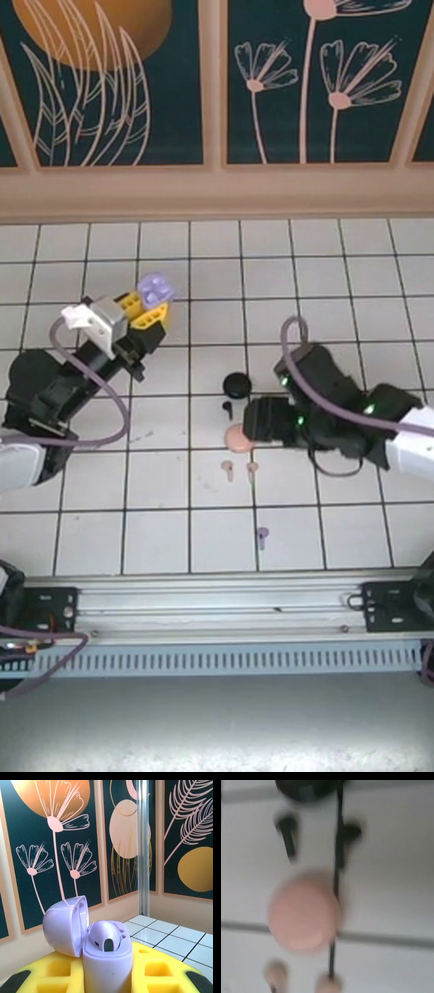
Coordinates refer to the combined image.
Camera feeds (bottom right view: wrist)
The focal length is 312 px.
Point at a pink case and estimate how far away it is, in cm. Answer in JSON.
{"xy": [304, 911], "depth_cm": 19.8}
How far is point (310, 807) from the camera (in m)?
0.214
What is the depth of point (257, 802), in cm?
23.1
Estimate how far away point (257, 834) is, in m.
0.232
